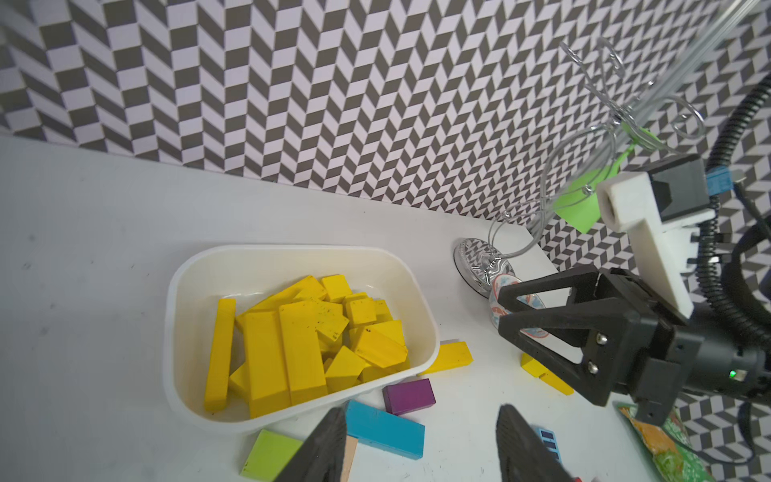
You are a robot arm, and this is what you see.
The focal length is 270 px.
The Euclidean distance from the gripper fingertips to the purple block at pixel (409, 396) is 247 millimeters.
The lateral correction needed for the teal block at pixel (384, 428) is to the left.
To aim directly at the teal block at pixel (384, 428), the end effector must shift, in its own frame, down.
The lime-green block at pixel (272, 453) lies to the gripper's left.
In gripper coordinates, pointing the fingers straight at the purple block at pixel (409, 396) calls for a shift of 3 millimeters right and 194 millimeters down.
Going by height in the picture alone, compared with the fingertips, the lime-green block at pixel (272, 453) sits lower.
